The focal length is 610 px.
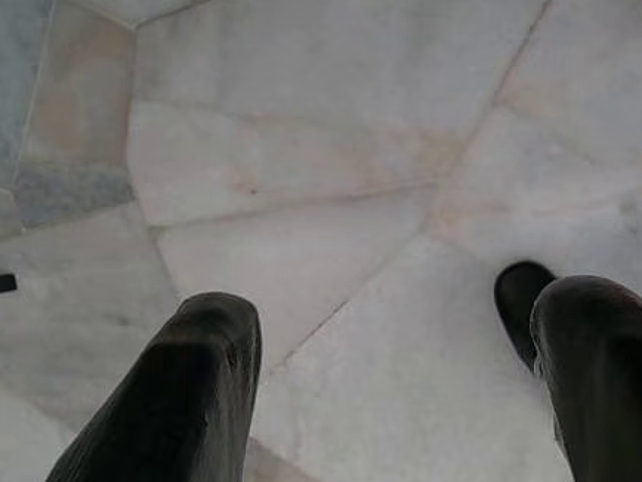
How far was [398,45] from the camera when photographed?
635 mm

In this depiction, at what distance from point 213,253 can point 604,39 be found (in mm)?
465

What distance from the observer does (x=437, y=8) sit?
0.62m

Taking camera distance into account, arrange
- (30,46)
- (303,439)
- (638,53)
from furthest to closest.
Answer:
(30,46) → (303,439) → (638,53)

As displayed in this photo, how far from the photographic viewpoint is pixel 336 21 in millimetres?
648

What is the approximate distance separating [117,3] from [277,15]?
0.19m

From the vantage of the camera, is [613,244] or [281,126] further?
[281,126]

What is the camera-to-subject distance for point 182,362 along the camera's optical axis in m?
0.07

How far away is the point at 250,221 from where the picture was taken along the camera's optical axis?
68.2 centimetres

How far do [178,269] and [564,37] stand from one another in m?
0.48

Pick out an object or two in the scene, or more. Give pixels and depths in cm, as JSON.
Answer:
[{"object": "marble floor", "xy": [321, 130], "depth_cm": 65.8}]

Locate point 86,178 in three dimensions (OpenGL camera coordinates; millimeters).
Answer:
(-274, 73, -732)

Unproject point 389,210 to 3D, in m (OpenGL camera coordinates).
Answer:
(0.074, 0.032, -0.644)

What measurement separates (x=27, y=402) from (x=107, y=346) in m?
0.15

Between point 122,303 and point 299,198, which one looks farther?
point 122,303

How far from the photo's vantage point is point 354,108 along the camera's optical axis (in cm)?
64.8

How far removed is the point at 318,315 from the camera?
26.26 inches

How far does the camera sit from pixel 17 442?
0.80 metres
